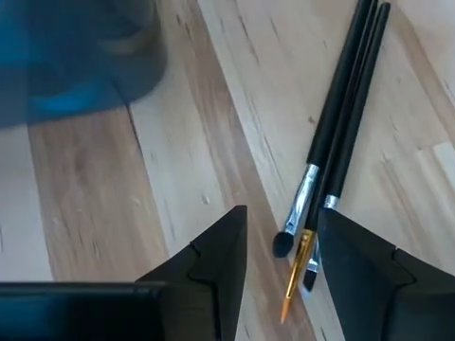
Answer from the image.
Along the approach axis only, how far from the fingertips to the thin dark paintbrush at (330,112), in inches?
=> around 1.5 in
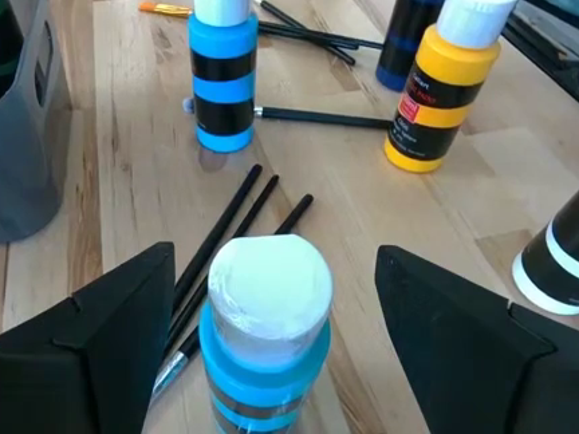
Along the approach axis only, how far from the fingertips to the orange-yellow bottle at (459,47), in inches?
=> around 4.1 in
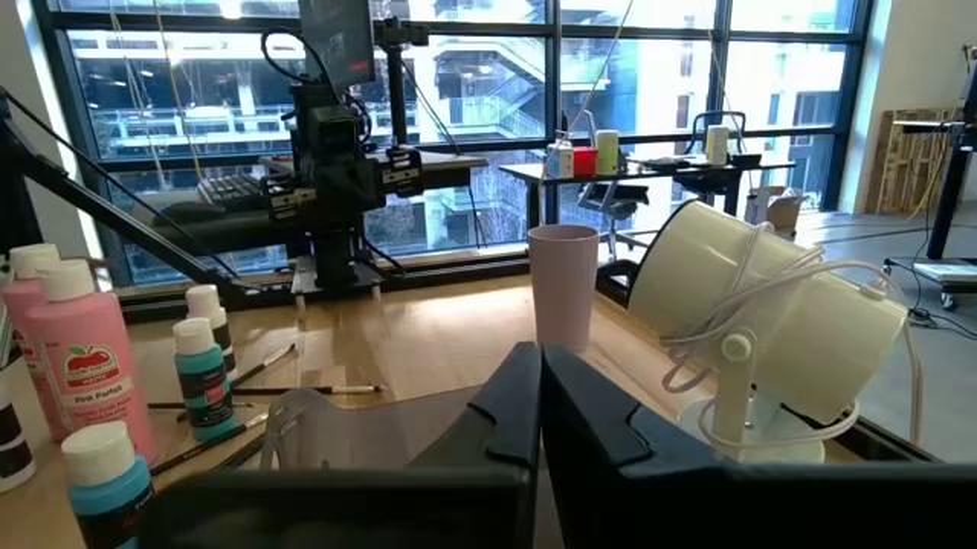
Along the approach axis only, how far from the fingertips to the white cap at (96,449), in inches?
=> around 4.1 in
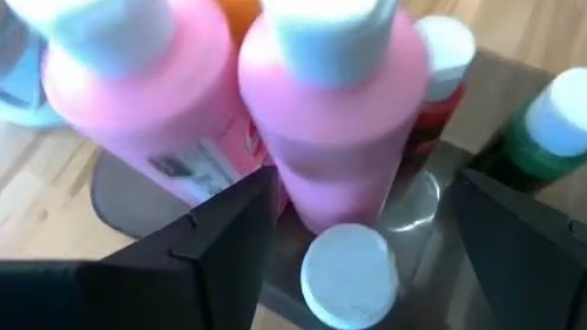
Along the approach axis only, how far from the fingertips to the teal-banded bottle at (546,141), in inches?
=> around 1.4 in
